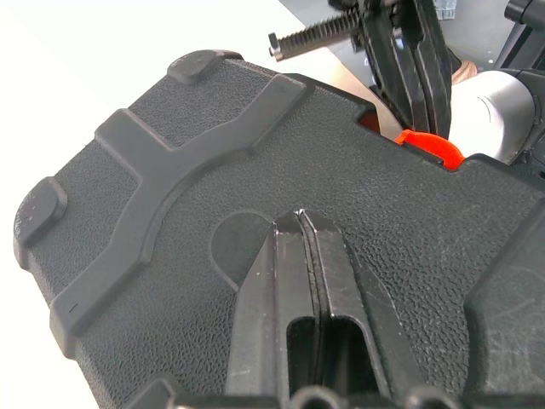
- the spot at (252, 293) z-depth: 2.6 inches.
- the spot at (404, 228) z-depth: 4.0 inches.
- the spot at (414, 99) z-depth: 5.8 inches.
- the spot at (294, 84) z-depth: 5.6 inches.
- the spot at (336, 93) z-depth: 5.2 inches.
